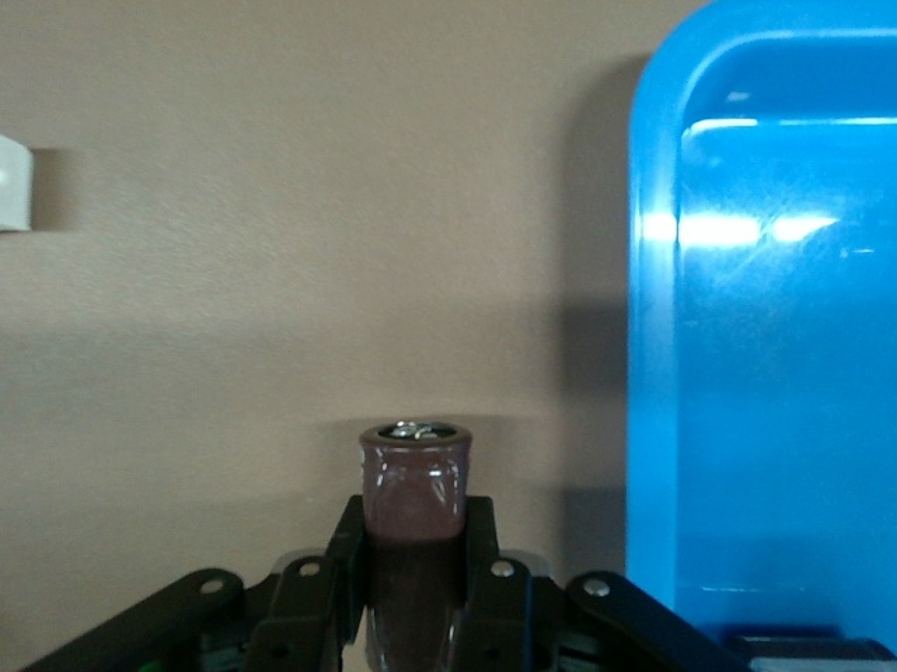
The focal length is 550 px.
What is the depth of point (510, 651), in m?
0.086
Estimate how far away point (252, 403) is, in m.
0.174
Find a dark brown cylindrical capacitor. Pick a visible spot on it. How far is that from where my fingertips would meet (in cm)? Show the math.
Where the fingertips would meet: at (418, 547), depth: about 16.4 cm
Dark brown cylindrical capacitor: at (415, 461), depth: about 13.1 cm
Ahead = object depth - fingertip depth = 13.1 - 16.4 = -3.3 cm
Right of the fingertips: about 0.1 cm
Down from the fingertips: about -3.4 cm
Straight-line distance = sqrt(ahead^2 + right^2 + down^2) = sqrt((-3.3)^2 + 0.1^2 + (-3.4)^2) = 4.7 cm
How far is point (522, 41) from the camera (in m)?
0.167
